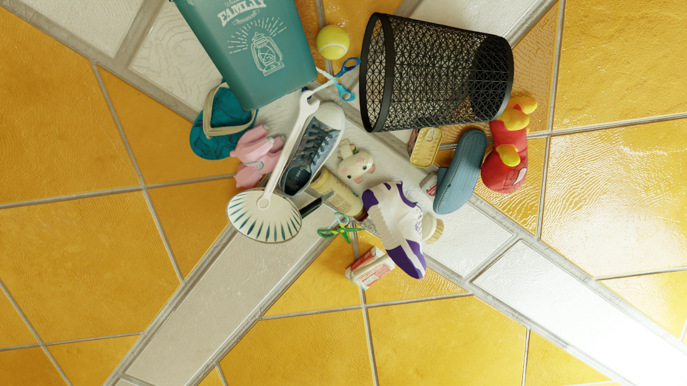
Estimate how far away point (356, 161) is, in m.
1.093
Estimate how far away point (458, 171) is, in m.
1.097
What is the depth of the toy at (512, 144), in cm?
106.7
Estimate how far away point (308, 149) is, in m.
1.026
